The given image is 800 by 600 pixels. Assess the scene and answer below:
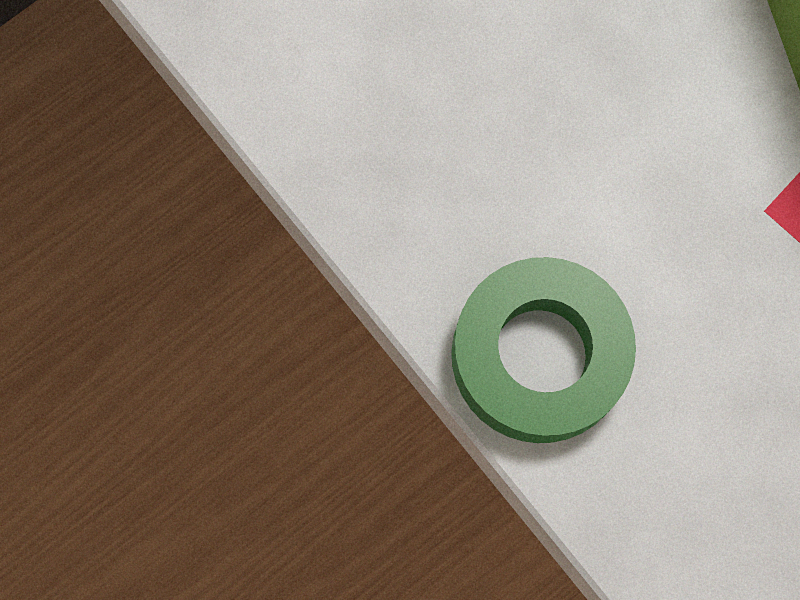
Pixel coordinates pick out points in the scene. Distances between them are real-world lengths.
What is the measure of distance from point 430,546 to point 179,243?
301mm

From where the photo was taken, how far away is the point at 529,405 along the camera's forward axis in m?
0.65

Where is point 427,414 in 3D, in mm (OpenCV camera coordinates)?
(21, 87, 1471)

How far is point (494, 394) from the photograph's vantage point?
2.128 ft

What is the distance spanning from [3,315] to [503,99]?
33.76 inches

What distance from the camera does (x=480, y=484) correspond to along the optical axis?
1461mm

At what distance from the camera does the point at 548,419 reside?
2.124ft

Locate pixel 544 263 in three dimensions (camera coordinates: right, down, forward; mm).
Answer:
(49, -12, 659)

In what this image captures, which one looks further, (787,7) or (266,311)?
(266,311)

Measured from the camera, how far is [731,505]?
66.3cm

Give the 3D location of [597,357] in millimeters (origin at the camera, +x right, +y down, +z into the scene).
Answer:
(66, 19, 653)

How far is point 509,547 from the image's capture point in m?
1.45

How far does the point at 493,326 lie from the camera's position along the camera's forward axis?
0.65 meters

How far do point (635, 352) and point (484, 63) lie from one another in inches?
4.73

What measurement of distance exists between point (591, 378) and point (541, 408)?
0.02 meters

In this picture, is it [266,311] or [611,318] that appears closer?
[611,318]

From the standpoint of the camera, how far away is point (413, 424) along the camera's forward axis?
4.819 ft

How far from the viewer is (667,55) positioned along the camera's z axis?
2.285ft

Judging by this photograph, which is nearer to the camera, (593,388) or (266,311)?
(593,388)

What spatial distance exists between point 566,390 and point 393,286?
72 millimetres

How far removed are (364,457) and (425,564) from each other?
0.303ft
